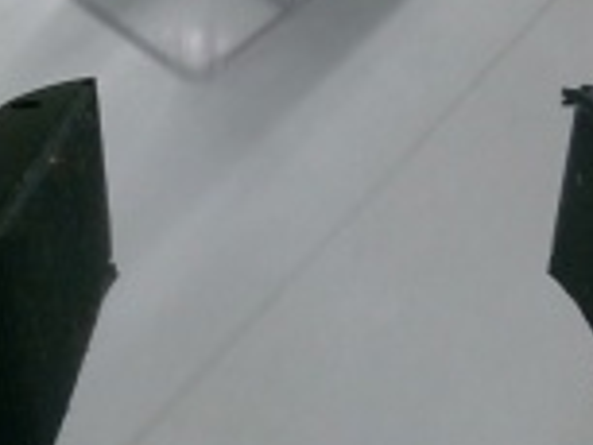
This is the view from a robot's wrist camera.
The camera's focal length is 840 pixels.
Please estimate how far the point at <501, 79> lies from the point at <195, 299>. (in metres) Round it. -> It comes to 0.12 m.
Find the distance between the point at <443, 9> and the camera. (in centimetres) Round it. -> 27 cm or so.
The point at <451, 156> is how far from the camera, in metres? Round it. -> Somewhere near 0.24 m.
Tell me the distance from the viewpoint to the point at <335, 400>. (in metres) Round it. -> Around 0.19 m.
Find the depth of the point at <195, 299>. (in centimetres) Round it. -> Close to 20 cm.
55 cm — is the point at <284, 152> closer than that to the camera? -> Yes
